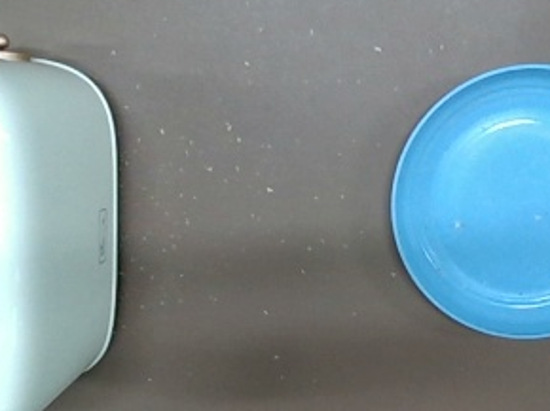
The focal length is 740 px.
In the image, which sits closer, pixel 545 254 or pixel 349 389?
pixel 545 254

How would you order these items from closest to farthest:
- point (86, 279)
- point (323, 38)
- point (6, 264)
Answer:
point (6, 264)
point (86, 279)
point (323, 38)

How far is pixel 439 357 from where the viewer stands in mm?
552

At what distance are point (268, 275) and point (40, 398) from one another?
0.18 meters

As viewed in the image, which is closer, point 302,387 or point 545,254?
point 545,254

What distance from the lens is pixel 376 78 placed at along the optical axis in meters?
0.53

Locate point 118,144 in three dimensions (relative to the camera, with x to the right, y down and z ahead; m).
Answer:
(-0.111, -0.044, 0.554)

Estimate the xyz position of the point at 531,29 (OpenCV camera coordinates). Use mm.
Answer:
(184, -127, 510)

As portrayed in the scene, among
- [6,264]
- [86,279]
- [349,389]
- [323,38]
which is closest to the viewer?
[6,264]

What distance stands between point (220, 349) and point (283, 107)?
0.19 metres

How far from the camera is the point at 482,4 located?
0.51m

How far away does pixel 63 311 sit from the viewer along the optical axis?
0.46 m

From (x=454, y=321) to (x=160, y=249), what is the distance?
8.97 inches

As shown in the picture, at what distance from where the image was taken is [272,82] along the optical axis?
536 millimetres

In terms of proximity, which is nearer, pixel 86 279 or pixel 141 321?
pixel 86 279

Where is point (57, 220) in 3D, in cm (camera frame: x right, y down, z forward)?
(-12.4, 0.9, 44.5)

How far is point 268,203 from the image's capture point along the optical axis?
1.802 ft

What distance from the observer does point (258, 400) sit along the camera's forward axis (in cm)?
57.3

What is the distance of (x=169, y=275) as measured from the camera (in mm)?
565

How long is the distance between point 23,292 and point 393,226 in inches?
9.64

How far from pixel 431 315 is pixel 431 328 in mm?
11

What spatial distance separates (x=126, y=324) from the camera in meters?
0.57

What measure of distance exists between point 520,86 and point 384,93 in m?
0.10
